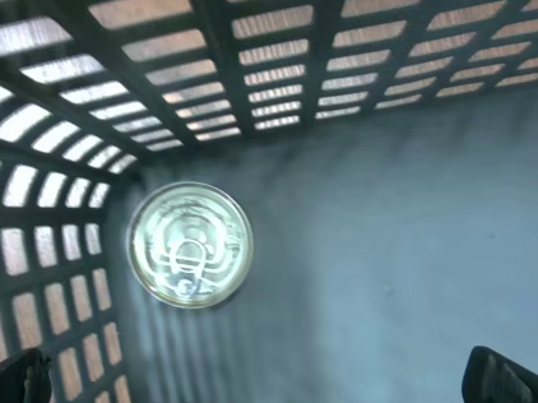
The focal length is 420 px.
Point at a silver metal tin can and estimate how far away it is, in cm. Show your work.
Pixel: (188, 230)
Edge pixels: (126, 245), (251, 245)
Apparent size = 251 - 126 = 125 px
Real size: about 7.8 cm
Depth = focal length * real size / apparent size = 420 * 7.8 / 125 = 26.2 cm
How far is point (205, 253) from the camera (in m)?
0.251
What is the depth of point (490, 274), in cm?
27.0
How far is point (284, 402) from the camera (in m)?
0.280
